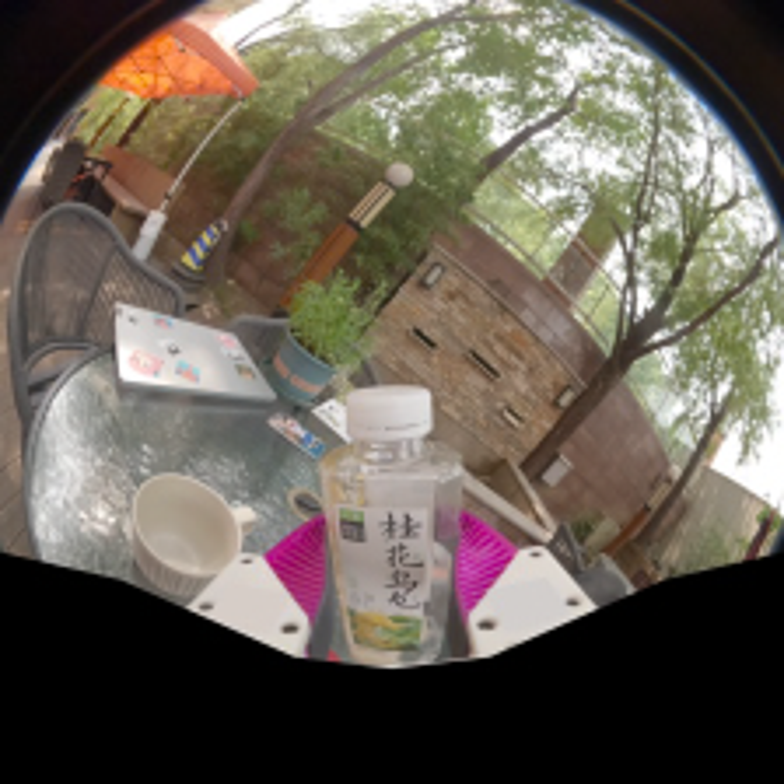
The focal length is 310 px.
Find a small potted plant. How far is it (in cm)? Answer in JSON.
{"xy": [323, 337], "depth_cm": 57.8}
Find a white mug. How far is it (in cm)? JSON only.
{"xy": [187, 533], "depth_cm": 19.6}
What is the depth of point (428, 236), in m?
2.481
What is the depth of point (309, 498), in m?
0.417
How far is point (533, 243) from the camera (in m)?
3.089
